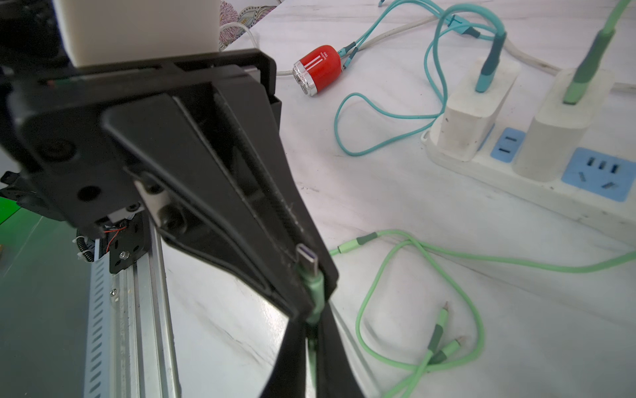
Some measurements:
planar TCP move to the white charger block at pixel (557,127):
right: 153 millimetres / up: 59 millimetres
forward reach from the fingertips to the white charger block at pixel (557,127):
79 millimetres
